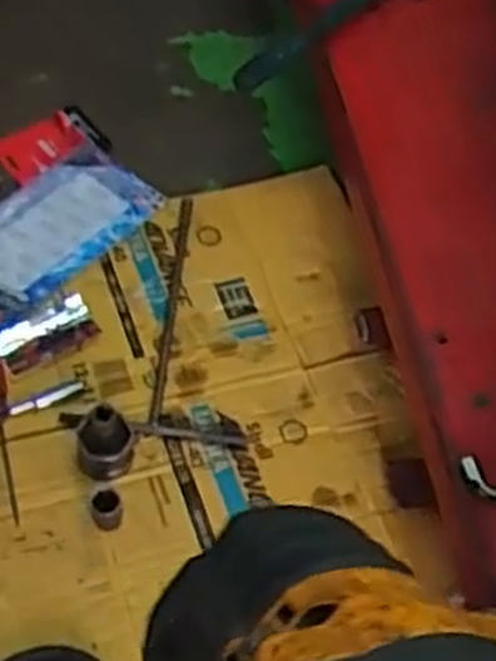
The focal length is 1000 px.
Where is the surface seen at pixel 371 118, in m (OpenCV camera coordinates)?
(0.127, -0.219, 1.078)

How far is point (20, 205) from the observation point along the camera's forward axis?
1114mm

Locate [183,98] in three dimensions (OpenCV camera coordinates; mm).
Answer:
(-81, -288, 1269)

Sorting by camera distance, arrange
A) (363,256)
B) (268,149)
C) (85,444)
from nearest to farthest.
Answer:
(85,444) → (363,256) → (268,149)

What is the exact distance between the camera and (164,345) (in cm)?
101.8

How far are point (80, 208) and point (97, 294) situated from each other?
0.419 feet

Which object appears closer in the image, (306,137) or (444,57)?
(444,57)

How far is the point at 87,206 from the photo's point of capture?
3.696 ft

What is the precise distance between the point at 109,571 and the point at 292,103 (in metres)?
0.61

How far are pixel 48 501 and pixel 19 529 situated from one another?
1.51 inches

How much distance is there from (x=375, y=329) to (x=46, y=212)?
1.254 ft

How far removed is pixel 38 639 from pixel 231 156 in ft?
2.16

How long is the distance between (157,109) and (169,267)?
0.946 feet

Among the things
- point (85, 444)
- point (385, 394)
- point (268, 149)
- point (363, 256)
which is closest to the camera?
point (85, 444)

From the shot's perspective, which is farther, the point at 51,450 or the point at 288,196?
the point at 288,196

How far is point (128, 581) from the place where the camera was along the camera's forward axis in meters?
0.86

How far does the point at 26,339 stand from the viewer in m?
0.99

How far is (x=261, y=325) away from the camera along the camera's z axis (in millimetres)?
1043

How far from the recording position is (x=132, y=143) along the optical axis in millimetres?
1280

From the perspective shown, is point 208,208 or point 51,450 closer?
point 51,450

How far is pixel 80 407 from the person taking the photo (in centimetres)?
95.6

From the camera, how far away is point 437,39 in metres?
1.08

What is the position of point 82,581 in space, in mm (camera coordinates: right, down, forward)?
(-144, 218, 856)
